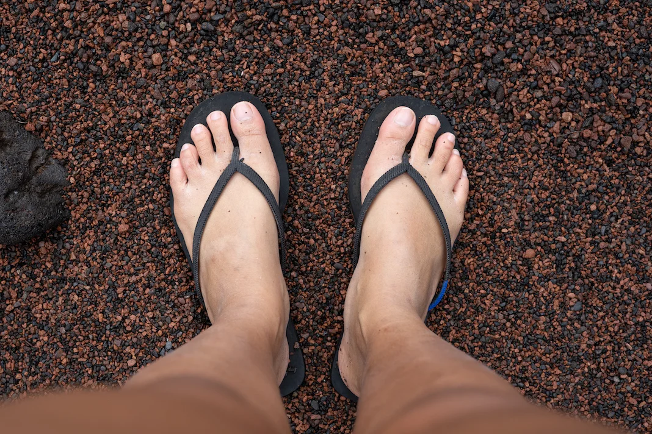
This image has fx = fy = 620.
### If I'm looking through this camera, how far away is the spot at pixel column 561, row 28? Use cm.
48.2 centimeters

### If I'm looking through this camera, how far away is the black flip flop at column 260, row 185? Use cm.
48.6 centimeters

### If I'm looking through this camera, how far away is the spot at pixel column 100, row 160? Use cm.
49.0 centimeters

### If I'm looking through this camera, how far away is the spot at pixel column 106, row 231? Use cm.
49.3 centimeters

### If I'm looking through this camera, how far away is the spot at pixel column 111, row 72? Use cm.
48.6 centimeters

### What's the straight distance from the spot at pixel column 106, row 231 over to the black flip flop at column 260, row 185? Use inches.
5.1 inches

